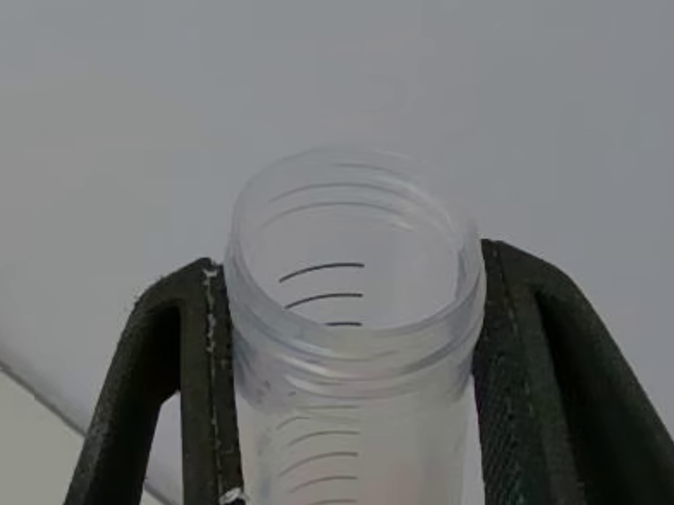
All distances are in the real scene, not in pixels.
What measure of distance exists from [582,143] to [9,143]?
26.0 centimetres

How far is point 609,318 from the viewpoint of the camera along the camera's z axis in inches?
15.03

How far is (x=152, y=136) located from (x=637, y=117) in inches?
7.64

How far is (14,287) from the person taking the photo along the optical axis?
53.2cm

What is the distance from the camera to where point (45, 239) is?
50.7 cm

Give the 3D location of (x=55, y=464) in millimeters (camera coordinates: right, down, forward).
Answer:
(-134, 101, 519)

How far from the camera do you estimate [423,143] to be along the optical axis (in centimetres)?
39.3

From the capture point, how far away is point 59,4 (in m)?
0.452

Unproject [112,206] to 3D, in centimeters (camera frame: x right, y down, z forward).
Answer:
(-9.7, -1.9, 47.9)

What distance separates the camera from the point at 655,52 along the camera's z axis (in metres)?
0.343

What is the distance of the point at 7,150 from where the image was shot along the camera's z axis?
499 mm

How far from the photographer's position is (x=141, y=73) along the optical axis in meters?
0.445

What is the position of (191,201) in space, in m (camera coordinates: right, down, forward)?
(-0.060, -0.020, 0.456)

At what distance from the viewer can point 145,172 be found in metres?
0.463
